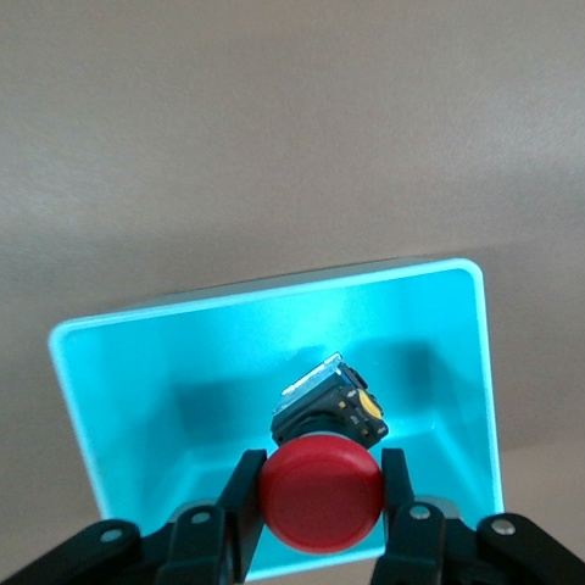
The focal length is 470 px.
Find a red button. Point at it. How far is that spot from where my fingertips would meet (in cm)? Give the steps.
Where the fingertips would meet: pixel (323, 476), depth ≈ 16.4 cm
Red button: pixel (321, 482), depth ≈ 14.6 cm
Forward = object depth - fingertip depth = 14.6 - 16.4 = -1.8 cm
Right of the fingertips ≈ 0.0 cm
Down from the fingertips ≈ -0.5 cm
Distance = √(forward² + right² + down²) = √((-1.8)² + 0.0² + (-0.5)²) = 1.9 cm
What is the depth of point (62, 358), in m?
0.16
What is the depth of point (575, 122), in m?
0.23
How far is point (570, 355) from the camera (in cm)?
25.4
